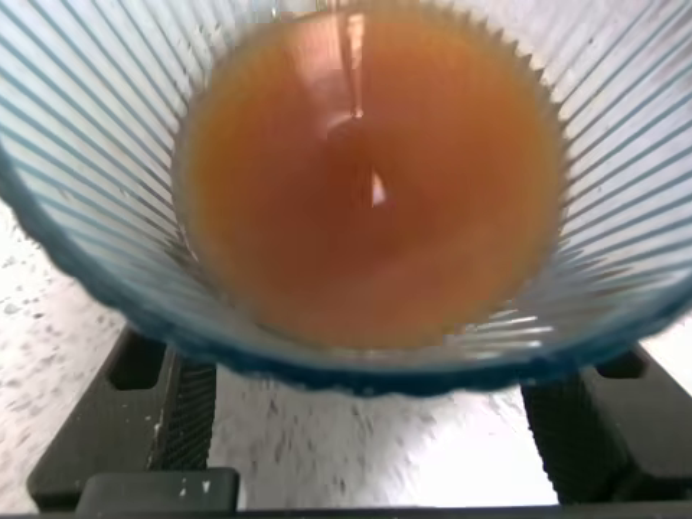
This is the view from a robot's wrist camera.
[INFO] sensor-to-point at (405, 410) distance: 172 mm.
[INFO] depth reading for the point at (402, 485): 167 mm.
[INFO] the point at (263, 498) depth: 167 mm.
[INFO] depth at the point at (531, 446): 169 mm.
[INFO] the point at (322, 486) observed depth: 168 mm.
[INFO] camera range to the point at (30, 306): 185 mm.
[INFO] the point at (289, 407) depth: 174 mm.
